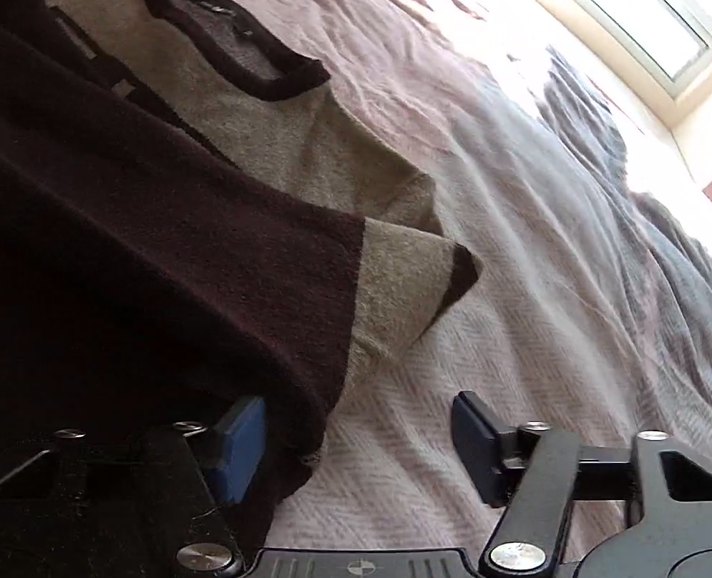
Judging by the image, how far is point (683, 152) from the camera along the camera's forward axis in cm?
157.1

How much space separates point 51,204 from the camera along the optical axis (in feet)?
0.511

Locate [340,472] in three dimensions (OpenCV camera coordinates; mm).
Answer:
(-5, 67, 187)

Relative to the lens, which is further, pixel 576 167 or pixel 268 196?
pixel 576 167

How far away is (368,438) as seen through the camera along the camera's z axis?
205mm

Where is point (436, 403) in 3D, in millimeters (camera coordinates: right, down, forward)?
(37, 52, 239)

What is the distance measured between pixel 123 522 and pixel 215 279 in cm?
12.1

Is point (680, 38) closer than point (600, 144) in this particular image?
No

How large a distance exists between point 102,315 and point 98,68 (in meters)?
0.158

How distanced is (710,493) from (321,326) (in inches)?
5.52

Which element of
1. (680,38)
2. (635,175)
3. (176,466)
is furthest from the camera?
(680,38)

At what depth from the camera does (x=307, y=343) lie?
0.599ft

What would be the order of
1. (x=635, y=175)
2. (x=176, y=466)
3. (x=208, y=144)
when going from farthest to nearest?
(x=635, y=175) > (x=208, y=144) > (x=176, y=466)

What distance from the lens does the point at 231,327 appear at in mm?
162

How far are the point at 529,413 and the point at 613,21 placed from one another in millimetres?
2043

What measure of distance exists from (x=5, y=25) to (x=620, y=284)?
0.489 m

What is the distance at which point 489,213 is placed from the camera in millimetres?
366

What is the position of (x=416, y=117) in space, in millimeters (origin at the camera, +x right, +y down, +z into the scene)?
(48, -136, 407)

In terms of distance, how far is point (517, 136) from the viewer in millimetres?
472

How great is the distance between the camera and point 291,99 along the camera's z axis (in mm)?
299

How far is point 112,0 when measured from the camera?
0.270m

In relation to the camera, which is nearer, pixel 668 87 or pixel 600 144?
pixel 600 144

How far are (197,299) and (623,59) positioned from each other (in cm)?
209.9
